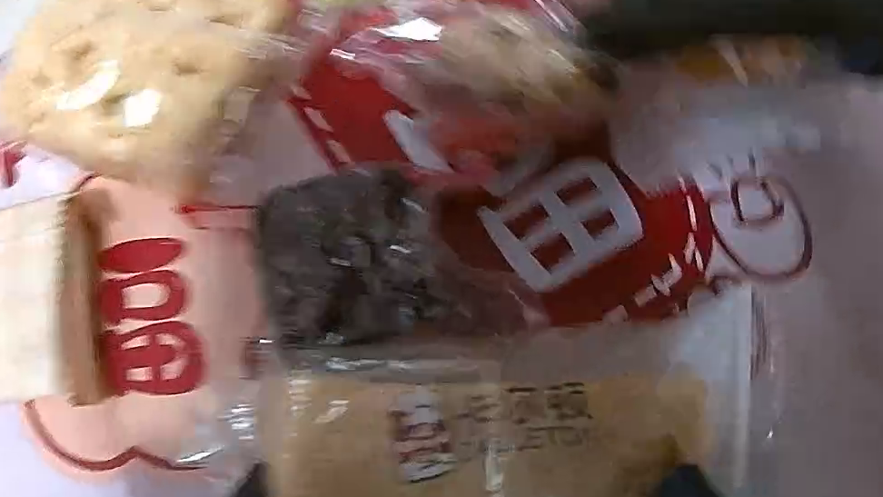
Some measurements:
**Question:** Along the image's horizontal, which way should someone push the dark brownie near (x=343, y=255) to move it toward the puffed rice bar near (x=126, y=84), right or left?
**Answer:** left

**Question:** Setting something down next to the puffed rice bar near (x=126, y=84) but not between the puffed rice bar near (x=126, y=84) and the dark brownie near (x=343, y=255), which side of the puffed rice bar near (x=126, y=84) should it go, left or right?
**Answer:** left

